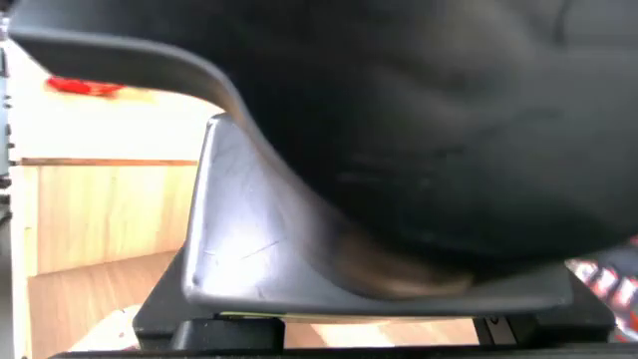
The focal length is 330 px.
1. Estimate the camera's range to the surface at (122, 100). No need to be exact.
117 cm
